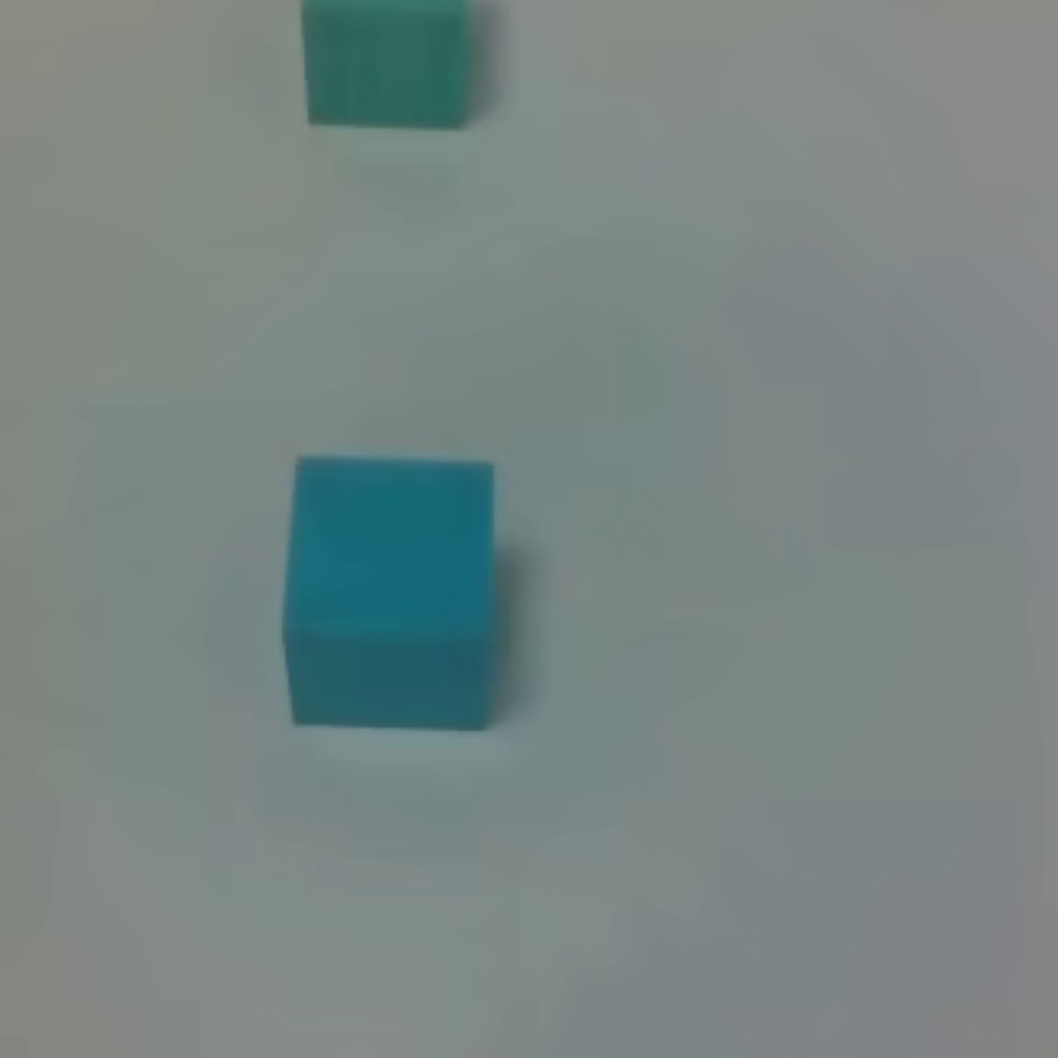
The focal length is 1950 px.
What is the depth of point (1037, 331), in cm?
47.1
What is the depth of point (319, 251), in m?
0.481
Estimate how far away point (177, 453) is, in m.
0.444
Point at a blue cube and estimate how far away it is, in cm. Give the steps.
Pixel: (389, 559)
Endpoints: (389, 460), (389, 726)
Span in pixels = 726 - 460 = 266 px
Real span ≈ 5.4 cm
Distance = focal length * real span / span in pixels = 1950 * 5.4 / 266 = 39.6 cm
